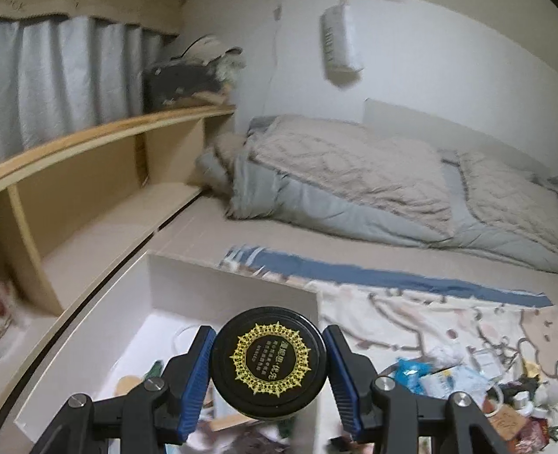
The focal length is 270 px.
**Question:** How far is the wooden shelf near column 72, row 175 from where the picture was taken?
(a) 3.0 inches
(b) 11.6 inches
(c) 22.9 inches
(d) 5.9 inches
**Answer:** c

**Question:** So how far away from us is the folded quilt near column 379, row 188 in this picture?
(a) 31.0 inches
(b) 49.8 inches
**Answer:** a

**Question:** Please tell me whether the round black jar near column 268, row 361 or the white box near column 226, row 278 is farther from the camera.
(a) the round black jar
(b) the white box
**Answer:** b

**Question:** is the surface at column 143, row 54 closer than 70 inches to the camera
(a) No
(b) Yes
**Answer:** b

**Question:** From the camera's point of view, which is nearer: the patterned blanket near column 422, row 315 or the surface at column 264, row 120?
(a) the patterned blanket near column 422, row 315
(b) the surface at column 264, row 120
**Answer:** a

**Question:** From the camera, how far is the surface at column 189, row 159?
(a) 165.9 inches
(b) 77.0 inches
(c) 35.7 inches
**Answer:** c

